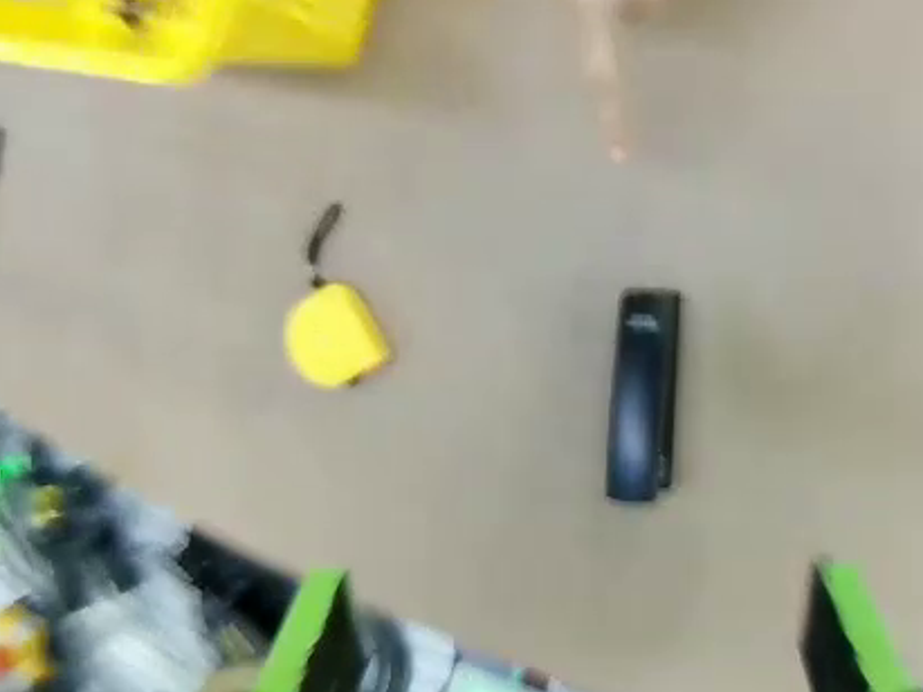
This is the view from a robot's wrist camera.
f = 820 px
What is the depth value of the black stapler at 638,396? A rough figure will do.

approximately 43 centimeters

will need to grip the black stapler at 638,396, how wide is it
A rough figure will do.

approximately 3 centimeters

